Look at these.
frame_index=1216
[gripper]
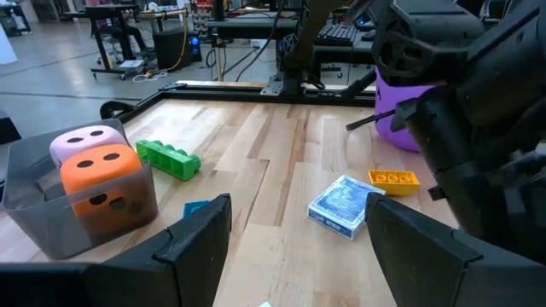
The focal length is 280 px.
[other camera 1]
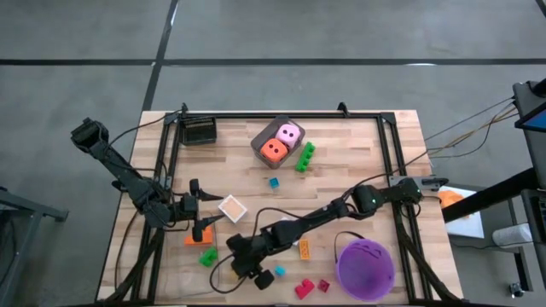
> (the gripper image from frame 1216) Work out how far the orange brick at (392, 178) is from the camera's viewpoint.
391 mm
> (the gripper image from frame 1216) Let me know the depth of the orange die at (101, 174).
301 mm
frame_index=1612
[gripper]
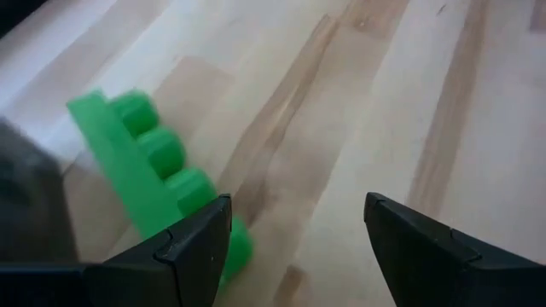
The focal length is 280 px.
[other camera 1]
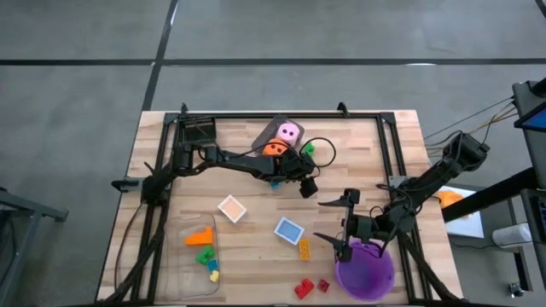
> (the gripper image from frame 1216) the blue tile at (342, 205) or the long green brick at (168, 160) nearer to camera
The blue tile
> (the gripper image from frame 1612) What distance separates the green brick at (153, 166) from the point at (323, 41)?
166 mm
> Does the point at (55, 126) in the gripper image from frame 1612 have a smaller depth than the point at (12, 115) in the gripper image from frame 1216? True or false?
True
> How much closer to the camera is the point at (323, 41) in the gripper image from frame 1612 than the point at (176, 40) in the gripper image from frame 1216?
4137 mm
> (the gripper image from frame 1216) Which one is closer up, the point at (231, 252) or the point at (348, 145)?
The point at (231, 252)
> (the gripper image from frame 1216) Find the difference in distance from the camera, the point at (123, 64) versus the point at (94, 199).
3872 mm
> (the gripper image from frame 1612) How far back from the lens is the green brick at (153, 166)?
150 mm
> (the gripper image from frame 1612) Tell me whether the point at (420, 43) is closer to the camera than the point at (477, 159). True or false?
False
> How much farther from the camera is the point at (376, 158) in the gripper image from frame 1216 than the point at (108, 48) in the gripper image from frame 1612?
246 mm
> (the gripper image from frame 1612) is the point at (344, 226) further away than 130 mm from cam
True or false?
True
